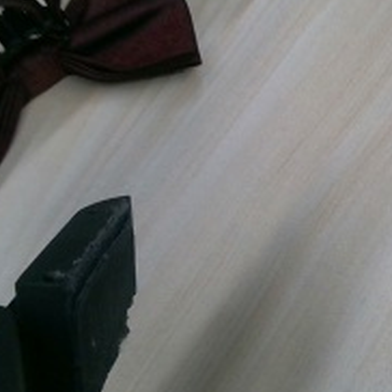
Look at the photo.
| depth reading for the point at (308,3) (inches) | 7.5 |
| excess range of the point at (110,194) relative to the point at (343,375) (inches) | 1.0 |
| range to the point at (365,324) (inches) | 5.9 |
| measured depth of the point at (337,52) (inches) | 7.2 |
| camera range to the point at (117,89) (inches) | 7.2 |
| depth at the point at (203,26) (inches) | 7.5 |
